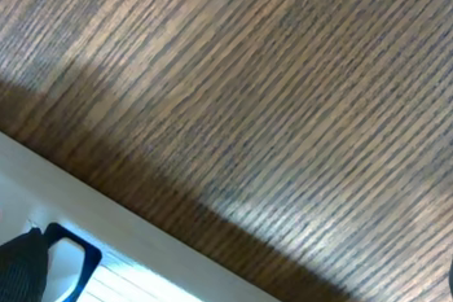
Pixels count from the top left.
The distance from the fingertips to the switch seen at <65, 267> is 5 centimetres.
